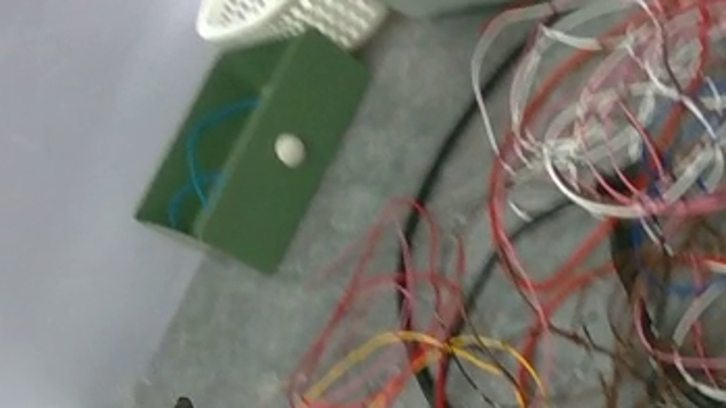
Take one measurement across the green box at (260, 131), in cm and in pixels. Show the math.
True size ≈ 17.8 cm
Endpoints: (205, 244), (311, 31)
Size in the image = sqrt((311 - 205)^2 + (244 - 31)^2) = 238 px
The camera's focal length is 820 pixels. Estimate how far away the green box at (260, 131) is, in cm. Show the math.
Distance from the camera = focal length * true size / size in the image = 820 * 17.8 / 238 = 61.3 cm
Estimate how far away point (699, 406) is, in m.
0.308
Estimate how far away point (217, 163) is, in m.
0.778
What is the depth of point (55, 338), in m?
0.765
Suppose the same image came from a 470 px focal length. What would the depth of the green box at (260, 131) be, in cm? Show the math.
Distance from the camera = focal length * true size / size in the image = 470 * 17.8 / 238 = 35.2 cm
